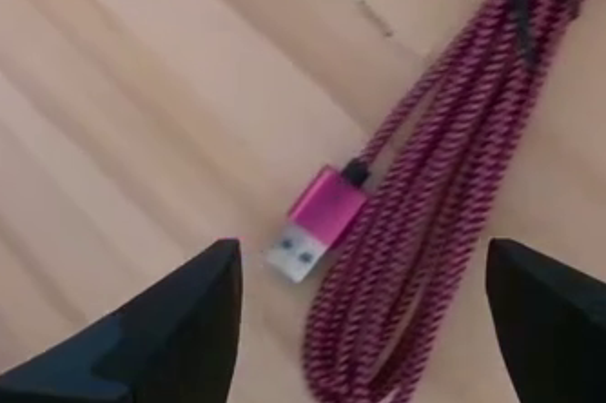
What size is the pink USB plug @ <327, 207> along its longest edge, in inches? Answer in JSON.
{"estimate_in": 1.4}
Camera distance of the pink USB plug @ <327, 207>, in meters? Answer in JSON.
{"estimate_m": 0.147}
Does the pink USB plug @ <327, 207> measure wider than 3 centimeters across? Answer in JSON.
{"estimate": false}
